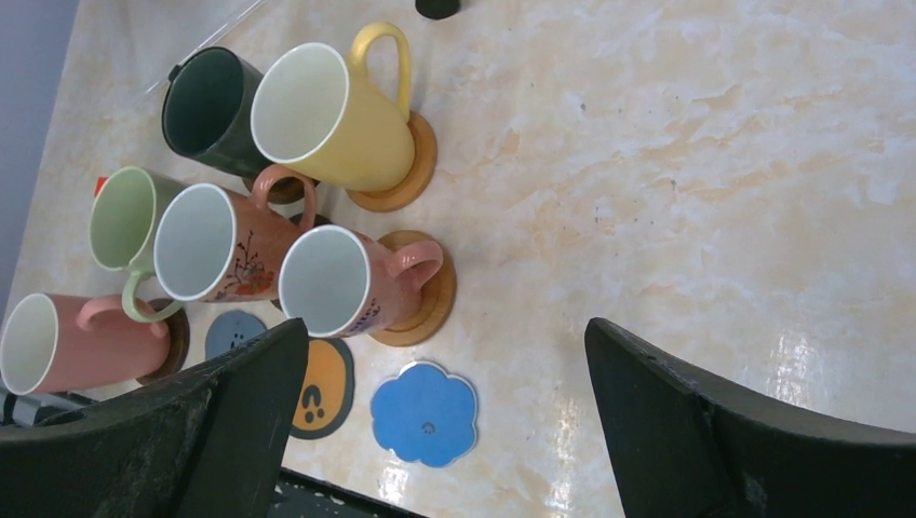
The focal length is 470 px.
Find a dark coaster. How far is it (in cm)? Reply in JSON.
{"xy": [179, 326], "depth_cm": 46.1}
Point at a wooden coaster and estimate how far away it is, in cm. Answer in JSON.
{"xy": [389, 200], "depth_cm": 37.6}
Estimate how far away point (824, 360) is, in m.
0.253
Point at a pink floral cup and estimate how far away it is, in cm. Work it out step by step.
Position in the image: (351, 283)
Opposite edges: (280, 274), (419, 296)
Size in pixels = sqrt((419 - 280)^2 + (296 - 274)^2) = 141 px
Actual size ≈ 9.3 cm
Depth = focal length * actual size / size in pixels = 470 * 9.3 / 141 = 31.0 cm
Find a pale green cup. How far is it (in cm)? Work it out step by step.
Position in the image: (138, 193)
Opposite edges: (134, 319), (137, 167)
Size in pixels = sqrt((137 - 134)^2 + (319 - 167)^2) = 152 px
Actual size ≈ 12.5 cm
Depth = focal length * actual size / size in pixels = 470 * 12.5 / 152 = 38.7 cm
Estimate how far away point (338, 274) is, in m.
0.309
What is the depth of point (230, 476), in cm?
9.6
